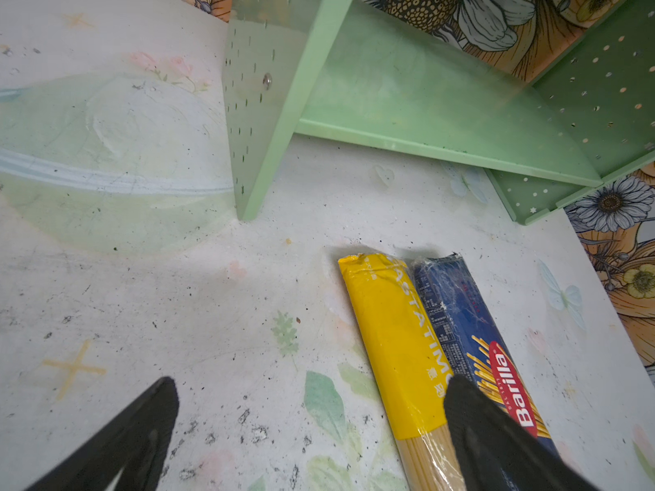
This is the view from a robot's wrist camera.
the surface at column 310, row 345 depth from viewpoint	243 millimetres
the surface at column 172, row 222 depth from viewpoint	230 millimetres
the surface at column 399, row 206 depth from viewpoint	383 millimetres
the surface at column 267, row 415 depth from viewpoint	205 millimetres
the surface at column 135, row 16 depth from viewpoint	308 millimetres
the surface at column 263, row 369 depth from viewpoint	217 millimetres
